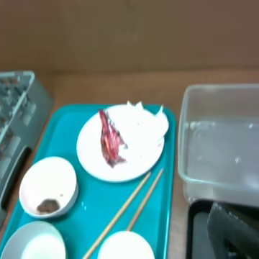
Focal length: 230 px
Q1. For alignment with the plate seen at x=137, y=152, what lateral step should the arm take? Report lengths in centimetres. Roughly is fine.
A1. 8 centimetres to the right, roughly.

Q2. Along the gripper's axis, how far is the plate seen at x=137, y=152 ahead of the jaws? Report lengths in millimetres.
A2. Roughly 344 millimetres.

